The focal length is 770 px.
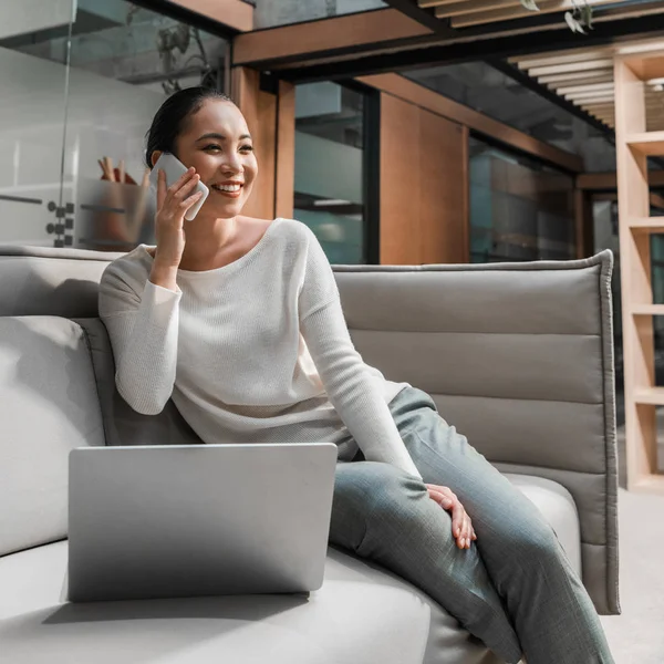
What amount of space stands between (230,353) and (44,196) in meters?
2.07

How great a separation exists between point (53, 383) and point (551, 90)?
3.65 meters

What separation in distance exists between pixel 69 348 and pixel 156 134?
1.44ft

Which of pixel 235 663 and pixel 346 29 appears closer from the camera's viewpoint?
pixel 235 663

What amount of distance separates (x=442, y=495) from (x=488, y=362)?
634 mm

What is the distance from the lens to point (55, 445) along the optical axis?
3.99 feet

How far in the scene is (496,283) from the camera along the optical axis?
1.74 m

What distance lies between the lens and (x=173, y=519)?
0.87 metres

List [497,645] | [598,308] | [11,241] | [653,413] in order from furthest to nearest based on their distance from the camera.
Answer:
1. [653,413]
2. [11,241]
3. [598,308]
4. [497,645]

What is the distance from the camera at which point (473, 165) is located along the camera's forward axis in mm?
4684

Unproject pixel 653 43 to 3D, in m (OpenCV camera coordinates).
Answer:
(1.43, -1.28, 3.43)

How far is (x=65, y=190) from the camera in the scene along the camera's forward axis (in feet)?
10.4

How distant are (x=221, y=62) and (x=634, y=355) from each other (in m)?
2.55

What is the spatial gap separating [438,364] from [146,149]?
79cm

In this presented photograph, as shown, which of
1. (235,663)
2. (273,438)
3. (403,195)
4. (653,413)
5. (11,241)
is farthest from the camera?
(403,195)

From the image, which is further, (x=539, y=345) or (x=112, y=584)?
(x=539, y=345)

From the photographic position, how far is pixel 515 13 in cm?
333

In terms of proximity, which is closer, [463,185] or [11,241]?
[11,241]

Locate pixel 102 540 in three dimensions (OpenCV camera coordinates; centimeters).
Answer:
(-26, 23, 86)

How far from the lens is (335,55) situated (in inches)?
153

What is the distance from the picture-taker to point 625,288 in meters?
3.40

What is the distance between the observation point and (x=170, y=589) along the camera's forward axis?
3.05ft

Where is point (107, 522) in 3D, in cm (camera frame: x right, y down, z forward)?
(-25, 21, 85)
